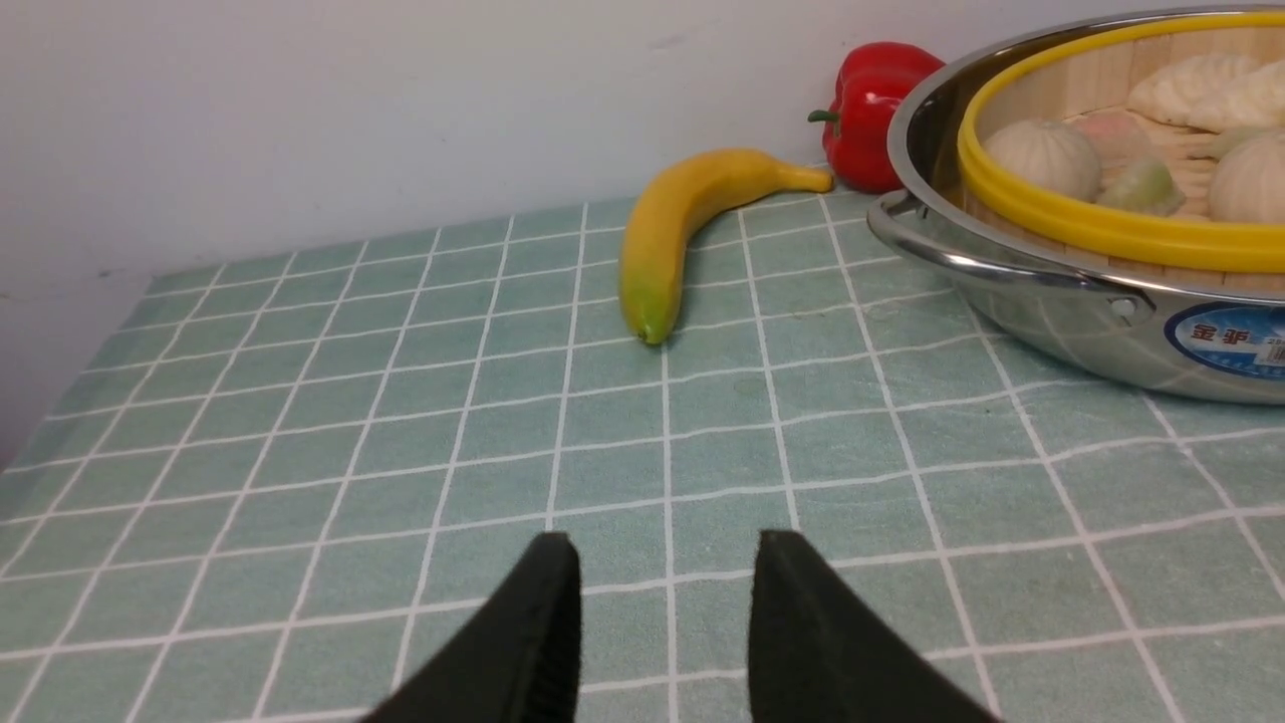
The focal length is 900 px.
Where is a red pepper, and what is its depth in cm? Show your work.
Pixel: (885, 68)
Opposite edges: (844, 181), (893, 42)
Size in pixels = sqrt((893 - 844)**2 + (181 - 42)**2) = 147 px
True size ~ 7.7 cm
Depth = focal length * true size / size in pixels = 900 * 7.7 / 147 = 47.1 cm
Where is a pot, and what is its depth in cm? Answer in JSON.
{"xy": [1185, 339], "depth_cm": 30.7}
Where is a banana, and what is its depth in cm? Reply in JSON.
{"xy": [725, 177], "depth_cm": 50.4}
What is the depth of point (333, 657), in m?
0.310
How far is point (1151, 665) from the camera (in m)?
0.265
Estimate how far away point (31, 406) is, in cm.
62.2
